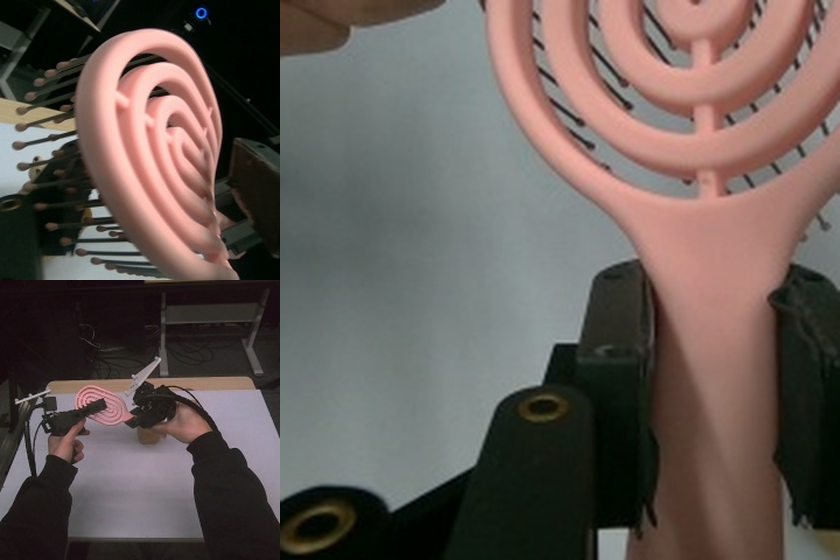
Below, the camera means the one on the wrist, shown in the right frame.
Measured from the camera, the spot at pixel column 669, row 277 is 92 mm away.
Between the spot at pixel column 447, row 93 and the spot at pixel column 621, row 285, the one that lies farther from the camera is the spot at pixel column 447, row 93.
The camera is separated from the spot at pixel column 574, row 60 by 94 mm.
The pink hairbrush at column 712, row 96 lies at roughly 89 mm from the camera.
When the spot at pixel column 819, row 313 and the spot at pixel column 284, row 173 are compared by distance to the camera, the closer is the spot at pixel column 819, row 313.
